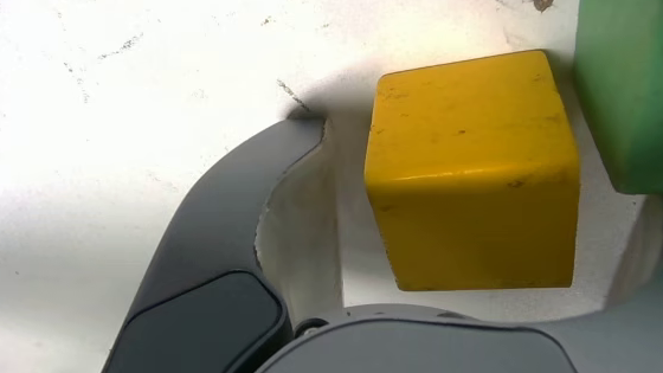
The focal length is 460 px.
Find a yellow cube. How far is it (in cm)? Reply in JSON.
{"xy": [472, 165], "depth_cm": 8.8}
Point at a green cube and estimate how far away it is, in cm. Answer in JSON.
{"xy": [644, 25], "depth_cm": 6.9}
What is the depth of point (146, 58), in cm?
13.0
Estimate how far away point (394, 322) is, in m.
0.061
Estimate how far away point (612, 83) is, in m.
0.085
